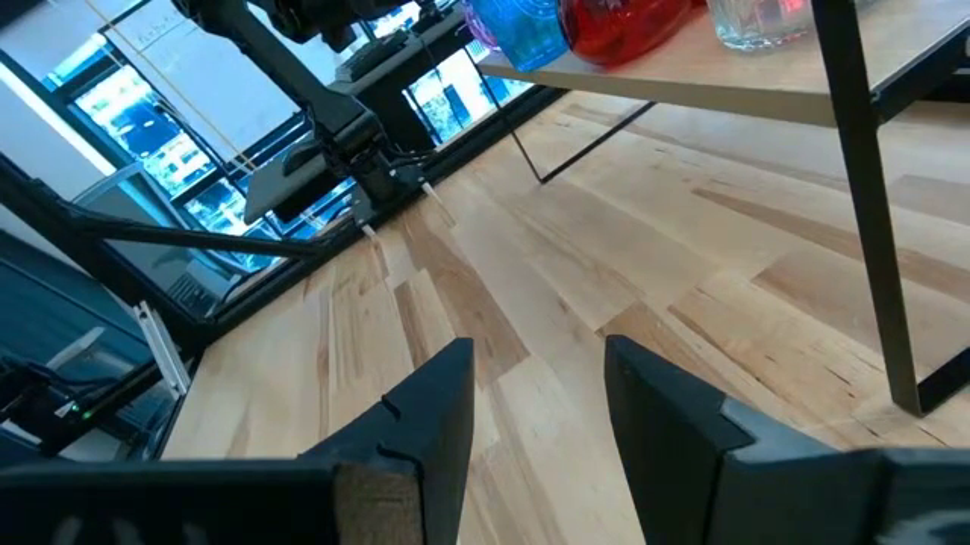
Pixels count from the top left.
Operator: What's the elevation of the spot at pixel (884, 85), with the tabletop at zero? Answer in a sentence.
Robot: Its height is 13.5 cm.
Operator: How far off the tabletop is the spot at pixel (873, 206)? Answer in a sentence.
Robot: It's 11.0 cm up.
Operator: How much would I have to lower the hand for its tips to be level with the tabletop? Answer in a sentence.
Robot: I'd estimate 15.6 cm.
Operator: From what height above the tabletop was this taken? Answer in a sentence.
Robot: It's 22.9 cm up.
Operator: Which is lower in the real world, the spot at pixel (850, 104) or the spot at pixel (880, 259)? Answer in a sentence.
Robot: The spot at pixel (880, 259) is lower.
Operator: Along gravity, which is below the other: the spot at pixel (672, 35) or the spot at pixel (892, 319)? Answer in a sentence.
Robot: The spot at pixel (892, 319) is lower.
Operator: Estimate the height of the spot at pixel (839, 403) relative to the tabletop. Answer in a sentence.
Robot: Its height is 0.0 cm.
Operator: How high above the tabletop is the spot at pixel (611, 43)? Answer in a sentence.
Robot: It's 16.0 cm up.
